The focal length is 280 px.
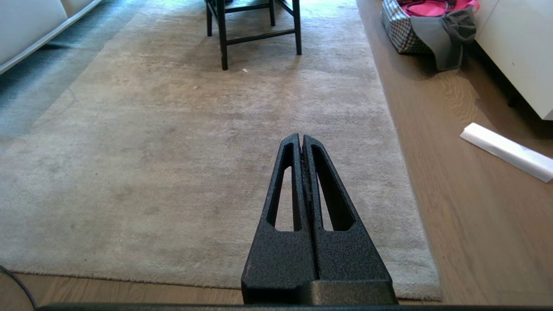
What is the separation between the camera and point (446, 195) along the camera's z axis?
35.19 inches

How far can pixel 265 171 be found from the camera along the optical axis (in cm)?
95.0

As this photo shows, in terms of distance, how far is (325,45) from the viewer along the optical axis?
1.52m

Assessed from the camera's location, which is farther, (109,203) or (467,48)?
(467,48)

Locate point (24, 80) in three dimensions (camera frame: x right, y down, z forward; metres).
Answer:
(-1.187, -0.373, 1.291)

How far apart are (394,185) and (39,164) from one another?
1.22 meters

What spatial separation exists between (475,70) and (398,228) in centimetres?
107.3

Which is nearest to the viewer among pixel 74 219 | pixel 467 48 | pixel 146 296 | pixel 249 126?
pixel 146 296

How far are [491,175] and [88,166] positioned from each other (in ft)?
4.58

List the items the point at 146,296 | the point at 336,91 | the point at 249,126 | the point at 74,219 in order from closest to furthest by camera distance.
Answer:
the point at 146,296, the point at 74,219, the point at 249,126, the point at 336,91

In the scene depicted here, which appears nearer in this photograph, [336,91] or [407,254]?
[407,254]

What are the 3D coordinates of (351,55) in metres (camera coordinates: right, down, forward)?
(0.392, -0.544, 1.449)

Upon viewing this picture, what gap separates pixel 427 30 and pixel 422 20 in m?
0.08

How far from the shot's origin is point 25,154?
3.265ft

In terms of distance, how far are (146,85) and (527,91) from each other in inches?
61.80

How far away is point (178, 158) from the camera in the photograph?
3.245 feet

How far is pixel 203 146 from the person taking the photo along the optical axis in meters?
1.03

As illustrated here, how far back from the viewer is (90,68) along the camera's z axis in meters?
1.37

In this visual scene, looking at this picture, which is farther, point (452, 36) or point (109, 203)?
point (452, 36)

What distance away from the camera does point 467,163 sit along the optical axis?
3.208 feet

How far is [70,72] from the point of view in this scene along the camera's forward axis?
1.34 m

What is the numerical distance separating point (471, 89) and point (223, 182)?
1207 mm

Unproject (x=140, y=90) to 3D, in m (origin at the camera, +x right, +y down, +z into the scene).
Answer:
(-0.617, -0.313, 1.250)
